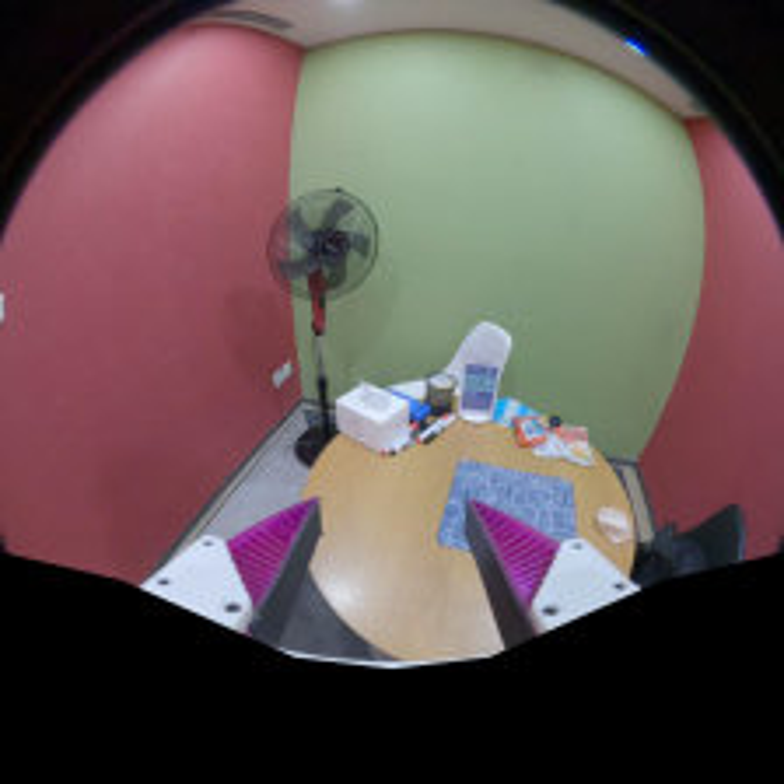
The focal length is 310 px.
<question>How far from the camera would you say the white box near [376, 421] is (centimetres)?</question>
<answer>68.9 cm</answer>
<question>Quick one: is the white box near [376, 421] under 29 cm wide? Answer yes or no.</question>
<answer>yes</answer>
<question>depth from camera for the fan near [323, 246]
Give it in centimetres.</question>
<answer>100.0 cm</answer>
<question>I'm wondering how far the white box near [376, 421] is from the fan near [323, 246]. Give it in centimetres.</question>
<answer>69.8 cm</answer>
